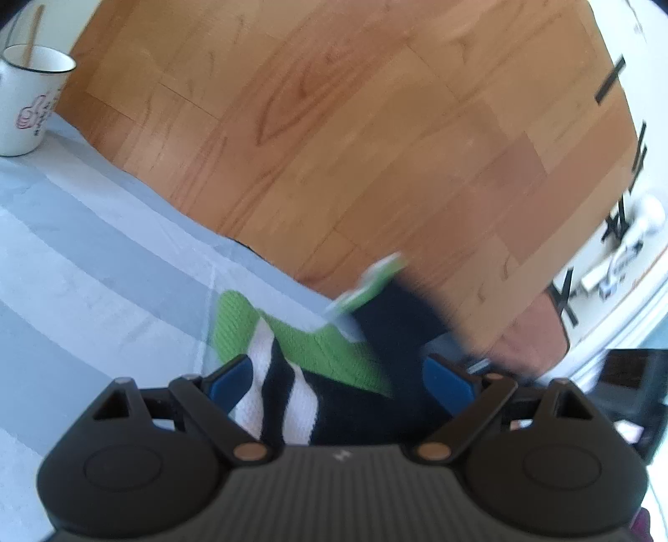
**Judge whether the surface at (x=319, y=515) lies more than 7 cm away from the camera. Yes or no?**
no

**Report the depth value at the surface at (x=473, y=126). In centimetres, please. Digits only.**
28.5

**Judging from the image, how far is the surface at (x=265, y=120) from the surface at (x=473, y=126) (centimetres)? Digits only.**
22.1

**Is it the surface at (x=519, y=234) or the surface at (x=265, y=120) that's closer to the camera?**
surface at (x=265, y=120)

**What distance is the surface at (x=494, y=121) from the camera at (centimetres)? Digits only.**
28.1

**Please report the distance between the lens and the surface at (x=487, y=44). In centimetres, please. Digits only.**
22.3

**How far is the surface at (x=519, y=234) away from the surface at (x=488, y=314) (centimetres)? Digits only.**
13.6

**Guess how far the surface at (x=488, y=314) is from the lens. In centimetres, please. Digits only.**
44.3

